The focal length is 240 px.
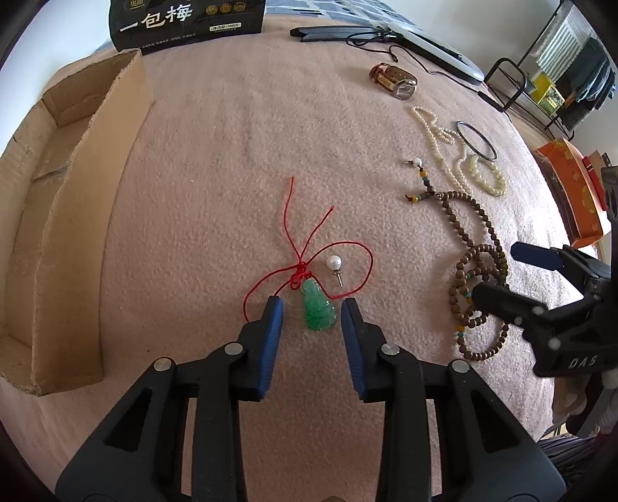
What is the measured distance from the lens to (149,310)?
0.113 metres

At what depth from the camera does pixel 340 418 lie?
0.360 feet

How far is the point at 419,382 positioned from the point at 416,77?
378 mm

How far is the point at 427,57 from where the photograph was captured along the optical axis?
1.010 feet

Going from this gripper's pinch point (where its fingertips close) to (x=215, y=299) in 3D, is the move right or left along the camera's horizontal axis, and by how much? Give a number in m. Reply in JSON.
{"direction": "left", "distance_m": 0.052}

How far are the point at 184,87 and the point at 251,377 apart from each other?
257 millimetres

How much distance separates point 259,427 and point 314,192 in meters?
0.150

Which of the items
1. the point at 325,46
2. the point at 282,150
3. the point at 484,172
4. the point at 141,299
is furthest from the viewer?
the point at 325,46

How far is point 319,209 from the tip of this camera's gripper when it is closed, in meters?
0.061

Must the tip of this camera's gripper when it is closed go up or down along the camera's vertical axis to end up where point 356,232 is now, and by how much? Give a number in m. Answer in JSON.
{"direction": "up", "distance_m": 0.042}

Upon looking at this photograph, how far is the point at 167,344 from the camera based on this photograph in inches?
4.27

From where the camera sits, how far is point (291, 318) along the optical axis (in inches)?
4.98

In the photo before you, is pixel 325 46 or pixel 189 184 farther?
pixel 325 46

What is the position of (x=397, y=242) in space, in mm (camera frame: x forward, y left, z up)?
(154, -59, 1)

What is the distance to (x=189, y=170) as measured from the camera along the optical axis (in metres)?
0.147

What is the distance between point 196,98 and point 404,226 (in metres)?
0.214

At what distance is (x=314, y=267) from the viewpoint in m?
0.139

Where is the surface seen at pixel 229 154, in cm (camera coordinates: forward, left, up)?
(15.7, 5.8, 6.5)

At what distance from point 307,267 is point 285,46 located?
29.6 centimetres

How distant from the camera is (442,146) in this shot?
205 mm

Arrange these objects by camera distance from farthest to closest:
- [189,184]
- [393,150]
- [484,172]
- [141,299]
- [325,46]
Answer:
[325,46]
[484,172]
[393,150]
[189,184]
[141,299]

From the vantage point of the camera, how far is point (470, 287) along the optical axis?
5.93 inches

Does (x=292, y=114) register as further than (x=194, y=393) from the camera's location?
Yes

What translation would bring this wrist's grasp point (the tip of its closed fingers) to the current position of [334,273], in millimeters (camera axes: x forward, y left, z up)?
(8, -15, 17)

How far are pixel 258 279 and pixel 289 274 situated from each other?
0.018 meters

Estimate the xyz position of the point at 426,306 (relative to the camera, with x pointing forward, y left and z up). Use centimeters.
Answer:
(14.2, -7.8, -4.1)

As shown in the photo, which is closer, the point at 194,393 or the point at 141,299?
the point at 194,393
